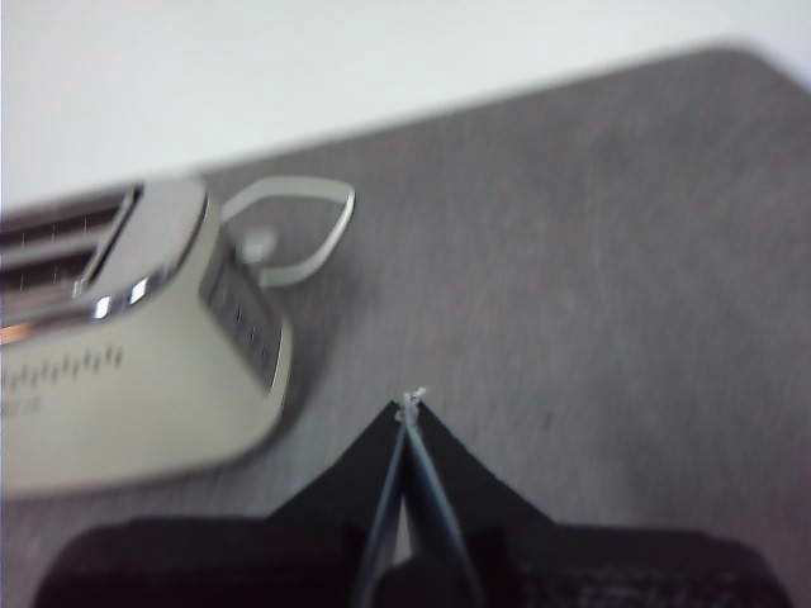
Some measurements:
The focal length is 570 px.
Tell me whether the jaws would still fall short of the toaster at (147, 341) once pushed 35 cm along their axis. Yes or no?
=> no
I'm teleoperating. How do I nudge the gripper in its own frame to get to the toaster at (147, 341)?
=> 15.2 cm to the left, 6.7 cm down, 18.2 cm forward
